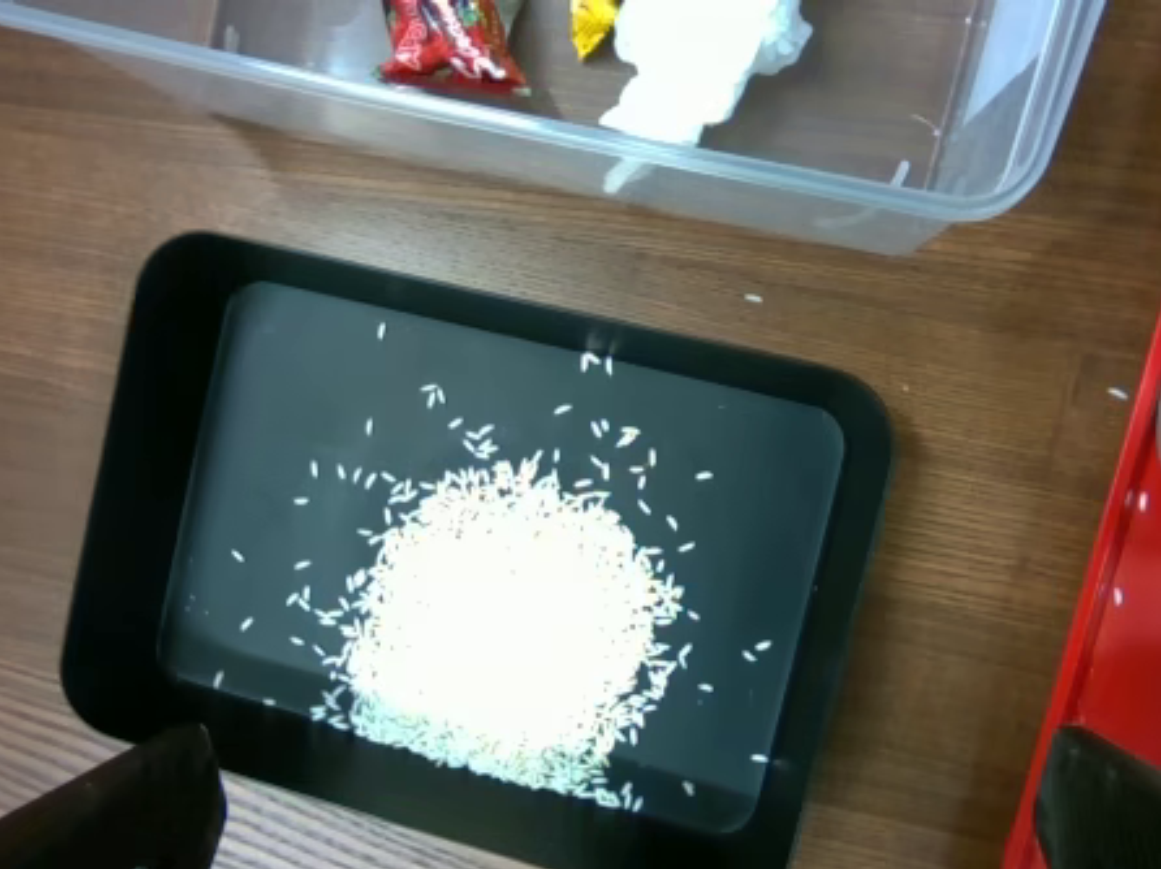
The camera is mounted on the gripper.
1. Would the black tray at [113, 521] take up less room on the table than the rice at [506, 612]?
No.
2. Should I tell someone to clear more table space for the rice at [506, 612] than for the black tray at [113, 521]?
No.
